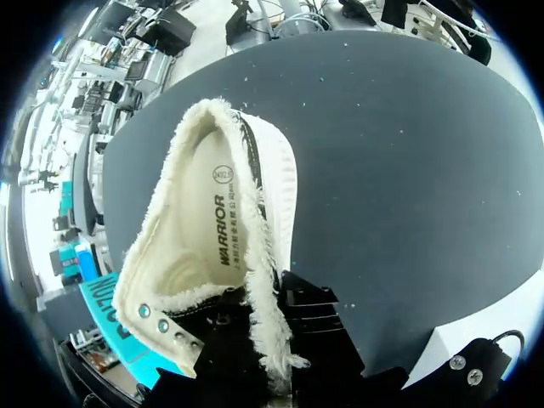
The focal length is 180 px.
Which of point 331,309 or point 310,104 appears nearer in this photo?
point 331,309

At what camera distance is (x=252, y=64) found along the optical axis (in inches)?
6.49

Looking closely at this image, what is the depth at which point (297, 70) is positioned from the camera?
0.149 metres

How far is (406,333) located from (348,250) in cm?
14.4

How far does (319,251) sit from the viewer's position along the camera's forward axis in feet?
0.530

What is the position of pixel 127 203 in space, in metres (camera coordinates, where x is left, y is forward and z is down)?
(0.313, 0.283, -0.011)

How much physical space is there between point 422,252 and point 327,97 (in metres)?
0.175

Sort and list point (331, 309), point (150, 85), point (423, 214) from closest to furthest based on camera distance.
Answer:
point (331, 309) → point (423, 214) → point (150, 85)

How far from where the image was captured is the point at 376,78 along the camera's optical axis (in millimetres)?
123

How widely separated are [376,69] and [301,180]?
0.487 ft

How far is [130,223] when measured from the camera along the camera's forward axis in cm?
28.4

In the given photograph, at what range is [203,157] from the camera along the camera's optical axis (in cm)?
9.9

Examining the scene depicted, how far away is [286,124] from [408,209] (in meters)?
0.139

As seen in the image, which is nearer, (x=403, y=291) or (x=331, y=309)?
(x=331, y=309)

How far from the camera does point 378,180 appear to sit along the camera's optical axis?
0.137 meters

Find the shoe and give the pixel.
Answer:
[213, 230]

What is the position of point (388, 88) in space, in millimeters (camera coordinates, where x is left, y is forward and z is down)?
(-109, 121, -118)

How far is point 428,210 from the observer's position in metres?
0.122
